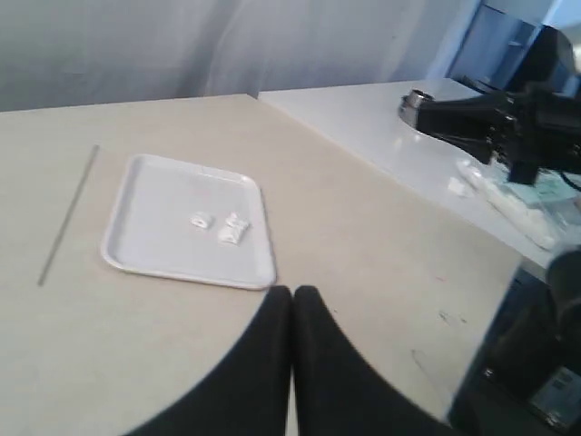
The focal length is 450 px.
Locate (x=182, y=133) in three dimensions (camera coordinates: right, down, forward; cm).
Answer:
(-18.9, -11.3, 79.5)

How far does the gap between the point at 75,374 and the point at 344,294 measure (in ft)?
1.022

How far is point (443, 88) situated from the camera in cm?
191.5

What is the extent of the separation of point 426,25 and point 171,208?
1465 millimetres

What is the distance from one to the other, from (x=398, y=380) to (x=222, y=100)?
0.720 m

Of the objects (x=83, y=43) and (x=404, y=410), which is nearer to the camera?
(x=404, y=410)

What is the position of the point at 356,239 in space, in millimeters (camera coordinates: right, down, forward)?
(103, 64, 684)

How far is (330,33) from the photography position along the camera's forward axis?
1291 millimetres

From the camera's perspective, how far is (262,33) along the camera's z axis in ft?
3.596

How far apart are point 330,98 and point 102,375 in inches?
40.20

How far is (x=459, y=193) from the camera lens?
0.958 m

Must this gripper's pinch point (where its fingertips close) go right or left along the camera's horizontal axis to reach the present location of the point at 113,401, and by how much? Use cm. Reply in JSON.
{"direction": "left", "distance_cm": 14.1}

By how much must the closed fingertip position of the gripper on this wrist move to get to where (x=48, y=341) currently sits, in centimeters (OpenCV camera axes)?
(-20.5, 9.0, 26.2)

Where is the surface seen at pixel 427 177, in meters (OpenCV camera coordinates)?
(0.301, -0.044, 0.980)

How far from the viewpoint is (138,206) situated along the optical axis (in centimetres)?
57.4

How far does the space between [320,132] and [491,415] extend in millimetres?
683

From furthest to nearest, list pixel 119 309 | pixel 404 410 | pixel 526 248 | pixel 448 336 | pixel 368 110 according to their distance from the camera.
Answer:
pixel 368 110 > pixel 526 248 > pixel 448 336 > pixel 119 309 > pixel 404 410

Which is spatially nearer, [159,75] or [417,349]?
[417,349]

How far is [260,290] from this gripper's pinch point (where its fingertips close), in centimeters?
40.5

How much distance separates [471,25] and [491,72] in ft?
2.131

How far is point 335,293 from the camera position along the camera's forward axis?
0.556 metres

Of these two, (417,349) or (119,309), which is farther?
(417,349)

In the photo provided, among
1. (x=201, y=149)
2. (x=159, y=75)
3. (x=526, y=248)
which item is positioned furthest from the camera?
(x=159, y=75)

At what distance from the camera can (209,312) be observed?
0.464m

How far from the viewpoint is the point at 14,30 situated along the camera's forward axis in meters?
0.701

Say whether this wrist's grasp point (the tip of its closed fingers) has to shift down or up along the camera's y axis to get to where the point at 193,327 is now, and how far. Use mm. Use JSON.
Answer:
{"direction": "down", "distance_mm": 96}

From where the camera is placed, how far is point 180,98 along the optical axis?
1020mm
